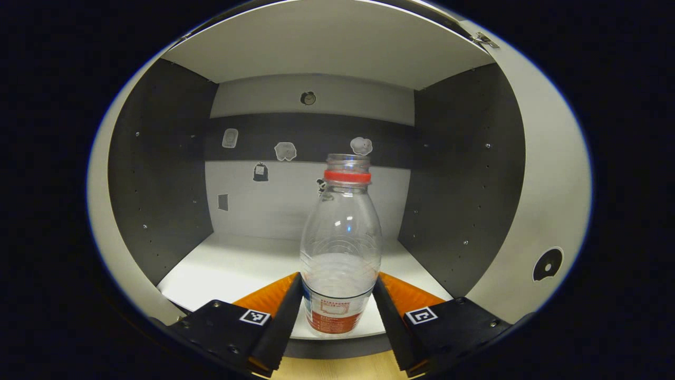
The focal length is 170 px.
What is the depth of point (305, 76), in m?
0.297
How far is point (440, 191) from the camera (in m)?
0.270
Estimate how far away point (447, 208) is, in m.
0.247
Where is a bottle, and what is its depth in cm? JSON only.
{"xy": [340, 243], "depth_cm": 9.1}
